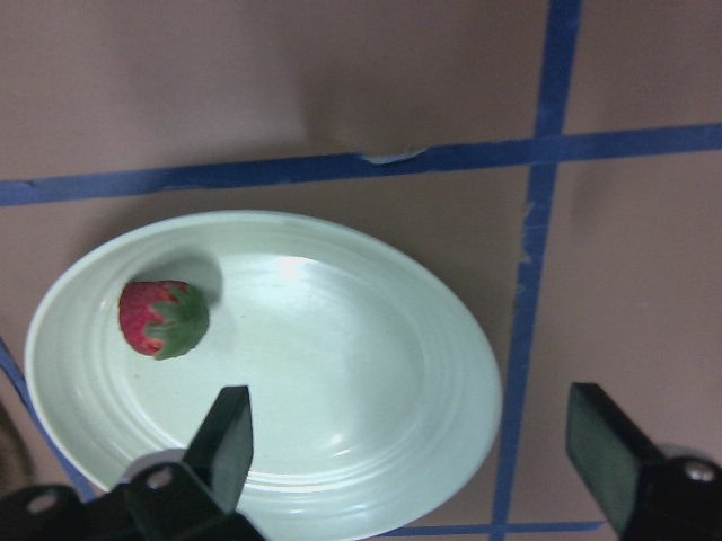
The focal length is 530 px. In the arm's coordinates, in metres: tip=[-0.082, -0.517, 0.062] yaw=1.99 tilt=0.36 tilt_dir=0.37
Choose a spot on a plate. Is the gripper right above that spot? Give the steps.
Plate: at (364, 363)
Where the gripper would land: (404, 296)
Gap right in the image ≈ -0.018 m
Gap up in the image ≈ -0.042 m
Image right, in the arm's axes = (cos(yaw), sin(yaw)) = (cos(1.99), sin(1.99)) = (-0.407, 0.913)
Image up, in the arm's axes = (-sin(yaw), cos(yaw)) = (-0.913, -0.407)
Move = gap right × image right + gap up × image up = -0.018 × (-0.407, 0.913) + (-0.042) × (-0.913, -0.407) = (0.046, 0.001) m
New position = tip + move = (-0.082, -0.517) + (0.046, 0.001) = (-0.036, -0.516) m
Length of the move = √(0.046² + 0.001²) = 0.046 m
Lined up (within 0.02 m)? 0.046 ≥ 0.02, so no
